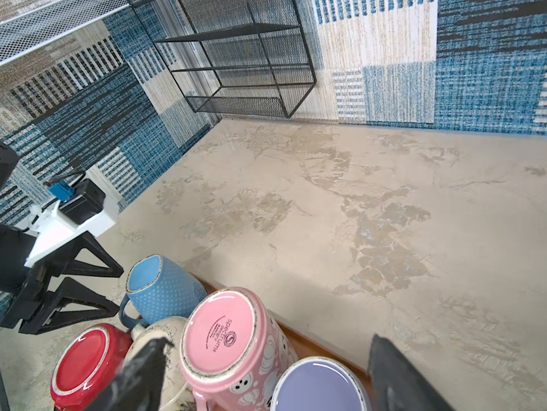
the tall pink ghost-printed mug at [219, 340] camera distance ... 25.3 cm
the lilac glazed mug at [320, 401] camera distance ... 22.3 cm
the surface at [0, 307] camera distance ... 62.4 cm
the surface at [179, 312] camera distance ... 36.6 cm
